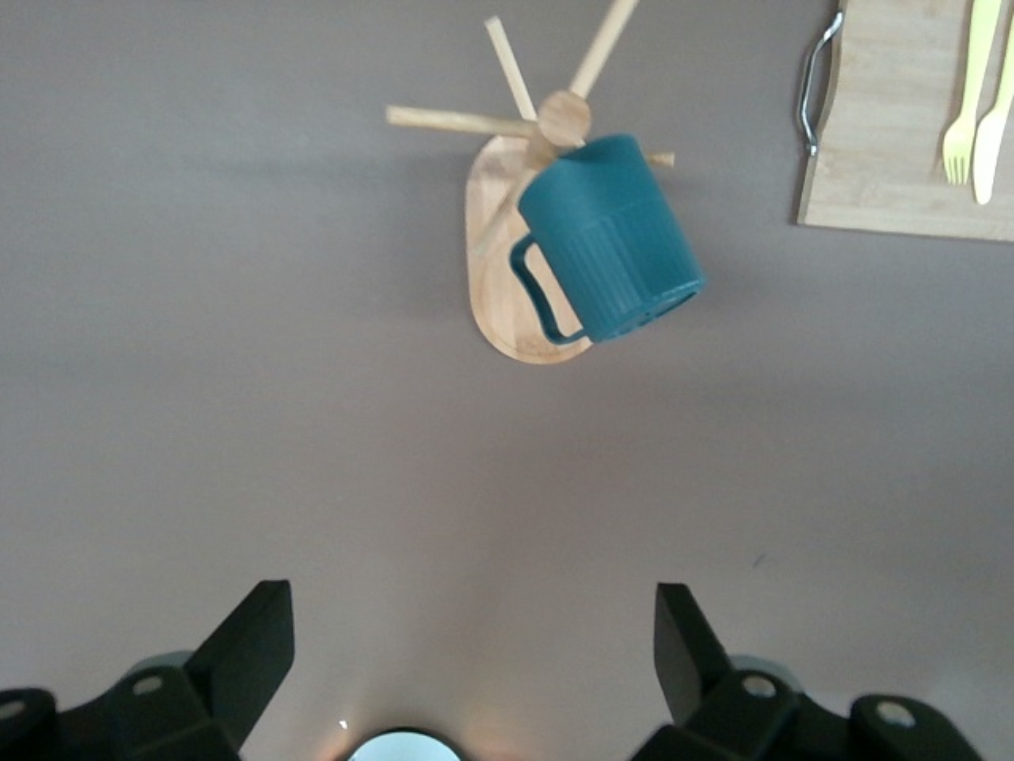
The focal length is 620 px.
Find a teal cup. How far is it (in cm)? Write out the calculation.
Pixel: (596, 213)
Edges: (553, 164), (635, 327)
Span in pixels = √((635 - 553)² + (327 - 164)²) = 182 px
Real span ≈ 10.2 cm
Depth = focal length × real span / span in pixels = 620 × 10.2 / 182 = 34.7 cm
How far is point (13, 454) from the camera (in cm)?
63.0
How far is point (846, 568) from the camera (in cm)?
68.5
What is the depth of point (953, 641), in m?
0.714
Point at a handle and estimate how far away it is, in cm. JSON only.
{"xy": [832, 30], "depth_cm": 52.8}
